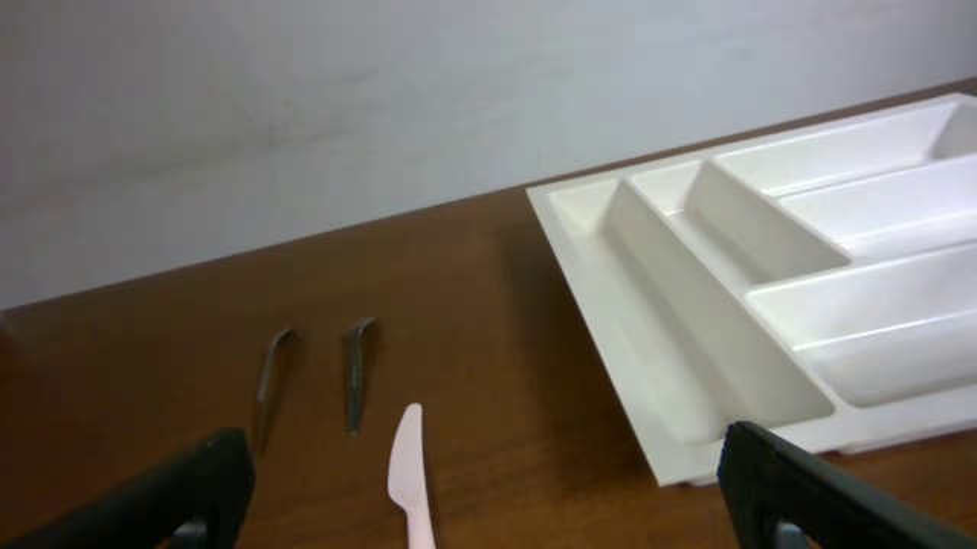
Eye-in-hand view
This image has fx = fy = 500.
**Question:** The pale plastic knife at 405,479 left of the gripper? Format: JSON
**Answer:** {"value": true}

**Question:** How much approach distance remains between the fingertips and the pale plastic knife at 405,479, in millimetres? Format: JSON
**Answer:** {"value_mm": 136}

